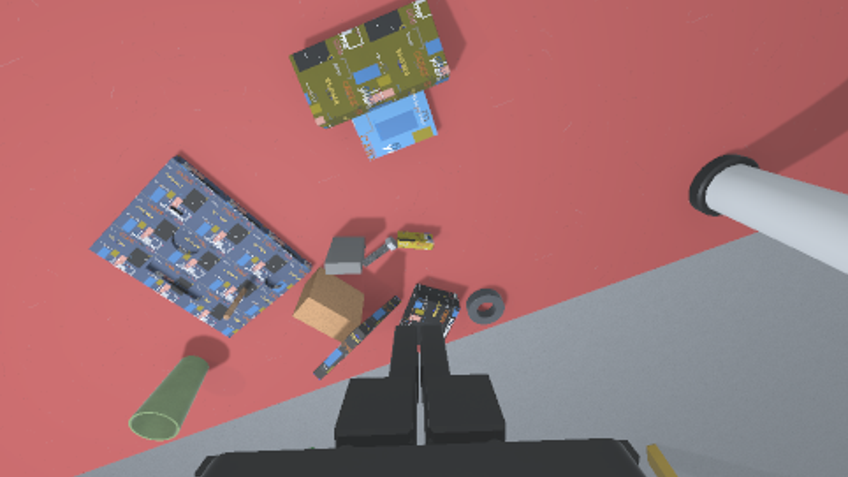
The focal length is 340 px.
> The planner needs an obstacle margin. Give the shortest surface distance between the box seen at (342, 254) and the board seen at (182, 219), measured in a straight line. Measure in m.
0.047 meters.
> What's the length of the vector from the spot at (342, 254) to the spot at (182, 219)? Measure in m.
0.216 meters.
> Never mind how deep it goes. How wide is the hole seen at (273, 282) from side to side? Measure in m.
0.025 meters.
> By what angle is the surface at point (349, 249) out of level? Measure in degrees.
90 deg.
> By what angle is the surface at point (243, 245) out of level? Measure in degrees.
0 deg.
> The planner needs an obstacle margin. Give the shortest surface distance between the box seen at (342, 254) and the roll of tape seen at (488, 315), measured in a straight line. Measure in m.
0.192 meters.
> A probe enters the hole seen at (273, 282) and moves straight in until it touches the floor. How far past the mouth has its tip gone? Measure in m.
0.010 meters.
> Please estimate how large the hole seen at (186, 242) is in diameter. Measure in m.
0.037 meters.
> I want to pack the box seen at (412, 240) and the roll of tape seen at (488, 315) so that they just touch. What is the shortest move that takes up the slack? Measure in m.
0.123 meters.
